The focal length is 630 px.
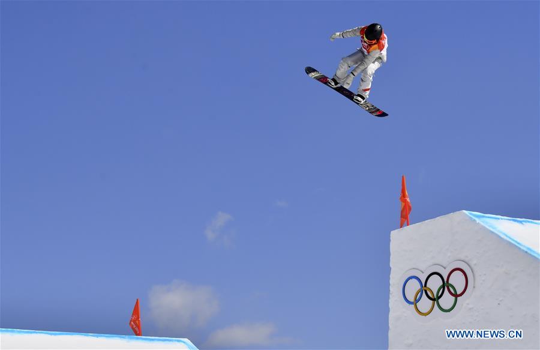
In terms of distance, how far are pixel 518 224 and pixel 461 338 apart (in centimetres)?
251

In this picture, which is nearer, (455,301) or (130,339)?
(455,301)

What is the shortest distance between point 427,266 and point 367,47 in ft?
20.9

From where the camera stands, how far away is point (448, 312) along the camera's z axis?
11.8 meters

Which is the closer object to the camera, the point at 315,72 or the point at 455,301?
the point at 455,301

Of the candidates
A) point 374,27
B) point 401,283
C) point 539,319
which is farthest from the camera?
point 374,27

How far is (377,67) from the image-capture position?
17.0 m

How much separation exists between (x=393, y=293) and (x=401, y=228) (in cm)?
139

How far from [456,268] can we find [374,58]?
6.73 m

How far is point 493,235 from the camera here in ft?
37.2

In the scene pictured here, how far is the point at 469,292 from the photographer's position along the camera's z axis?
452 inches

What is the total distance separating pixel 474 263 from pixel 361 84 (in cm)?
723

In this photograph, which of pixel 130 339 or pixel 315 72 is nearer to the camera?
pixel 130 339

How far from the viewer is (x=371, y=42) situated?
53.2 feet

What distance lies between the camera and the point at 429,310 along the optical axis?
40.4 feet

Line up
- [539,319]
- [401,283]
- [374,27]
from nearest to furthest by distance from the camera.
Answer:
1. [539,319]
2. [401,283]
3. [374,27]

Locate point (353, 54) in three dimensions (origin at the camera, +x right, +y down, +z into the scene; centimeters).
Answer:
(221, -320, 1684)

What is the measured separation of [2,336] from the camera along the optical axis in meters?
12.8

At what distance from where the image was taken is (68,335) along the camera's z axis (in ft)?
45.3

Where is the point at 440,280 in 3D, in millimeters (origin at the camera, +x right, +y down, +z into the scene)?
(3281, 2025, 12227)

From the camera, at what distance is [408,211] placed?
47.0 ft

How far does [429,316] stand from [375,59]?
24.1 feet

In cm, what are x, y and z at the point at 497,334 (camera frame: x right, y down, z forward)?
(386, 270, 1077)
